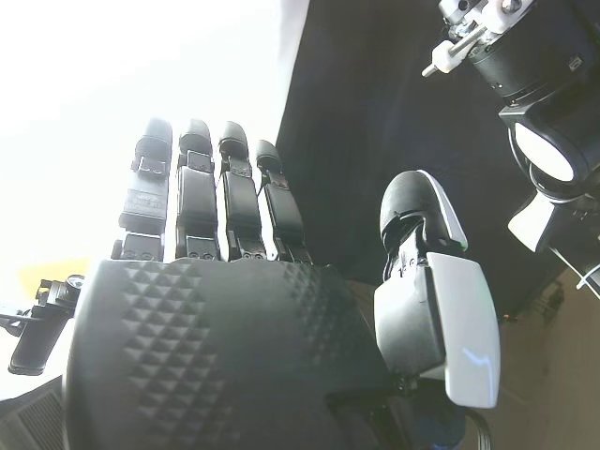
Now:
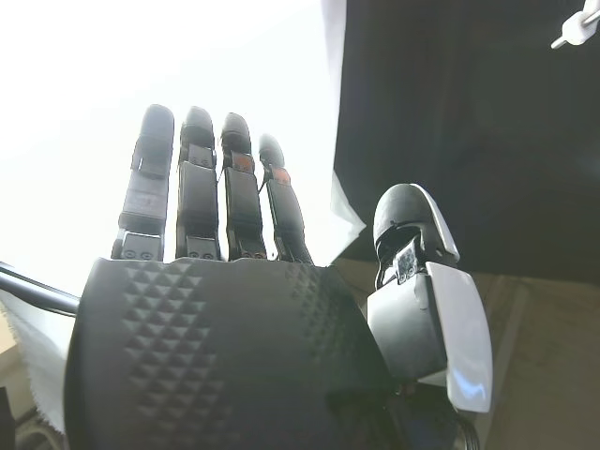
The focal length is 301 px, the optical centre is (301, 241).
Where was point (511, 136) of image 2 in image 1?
[445, 173]
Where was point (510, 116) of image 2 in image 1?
[447, 155]
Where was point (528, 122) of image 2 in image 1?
[462, 164]
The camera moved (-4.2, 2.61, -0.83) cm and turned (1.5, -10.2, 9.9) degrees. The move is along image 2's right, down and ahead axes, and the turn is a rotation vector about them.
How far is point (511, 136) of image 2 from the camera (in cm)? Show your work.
In image 1: (445, 173)
Lens distortion: too large to triangulate
Depth ≈ 66.4 cm
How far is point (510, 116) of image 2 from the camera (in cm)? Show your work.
In image 1: (447, 155)
Lens distortion: too large to triangulate
Depth ≈ 63.6 cm
